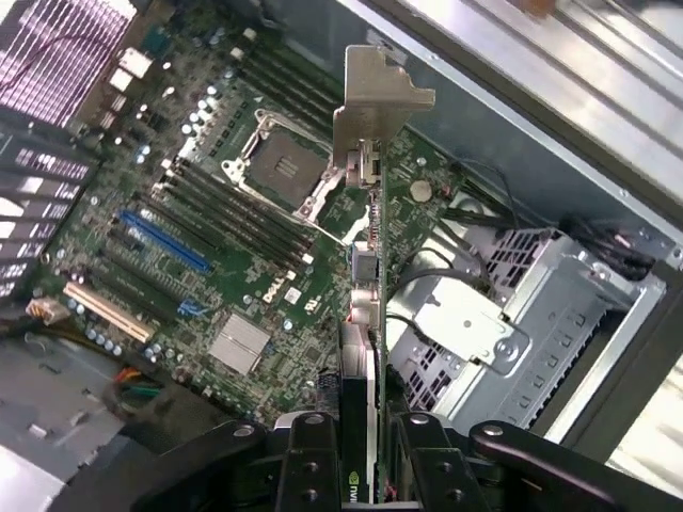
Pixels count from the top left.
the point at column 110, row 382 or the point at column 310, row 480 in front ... The point at column 310, row 480.
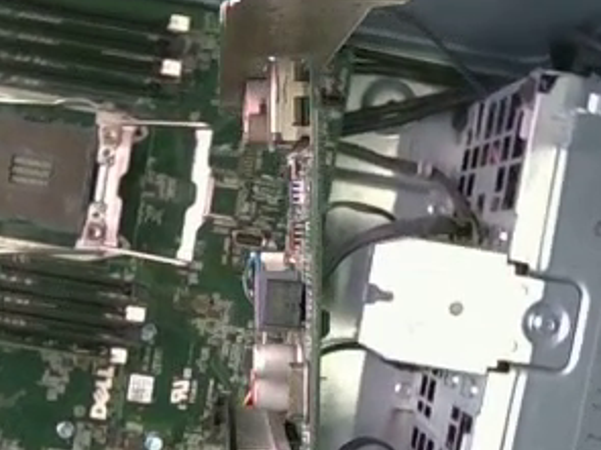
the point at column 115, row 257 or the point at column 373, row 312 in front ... The point at column 373, row 312.
